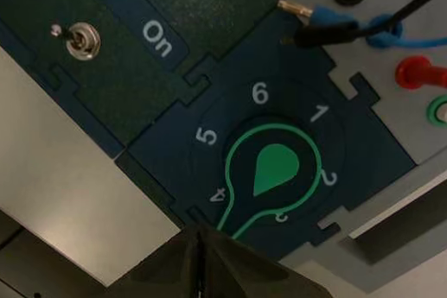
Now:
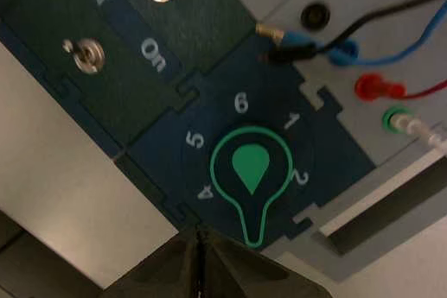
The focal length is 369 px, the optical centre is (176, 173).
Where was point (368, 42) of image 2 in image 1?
[417, 19]
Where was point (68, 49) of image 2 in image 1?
[57, 35]
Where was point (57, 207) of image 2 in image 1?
[57, 205]
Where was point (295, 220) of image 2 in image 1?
[320, 225]
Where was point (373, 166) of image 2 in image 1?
[414, 164]
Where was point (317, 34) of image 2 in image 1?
[353, 11]
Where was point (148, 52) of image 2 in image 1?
[151, 35]
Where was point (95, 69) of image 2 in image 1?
[90, 56]
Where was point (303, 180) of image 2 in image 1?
[330, 181]
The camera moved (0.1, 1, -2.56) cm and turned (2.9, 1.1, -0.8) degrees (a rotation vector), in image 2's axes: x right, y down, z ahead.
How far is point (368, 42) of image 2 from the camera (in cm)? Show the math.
Match in image 1: (417, 19)
Lens distortion: small
With the camera's turn undone = (417, 19) rotated by (-2.9, -1.1, 0.8) degrees = (404, 45)
Shift in x = 404 - 368 = 36 px
Pixels from centre = 404 - 176 = 228 px
Depth = (focal length · move right - pixels from centre · move ahead) / shift = (369 · 0.1 - 228 · (-2.56)) / 36 = (36.9 - (-583.68)) / 36 = 620.58 / 36 = 17.2 cm
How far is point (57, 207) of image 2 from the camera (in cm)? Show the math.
Match in image 1: (57, 205)
Lens distortion: small
With the camera's turn undone = (57, 205) rotated by (-2.9, -1.1, 0.8) degrees = (48, 222)
Shift in y = 222 - 207 = 15 px
Pixels from centre = 222 - 173 = 49 px
Depth = (focal length · move down - pixels from centre · move ahead) / shift = (369 · 1 - 49 · (-2.56)) / 15 = (369 - (-125.44)) / 15 = 494.44 / 15 = 33.0 cm
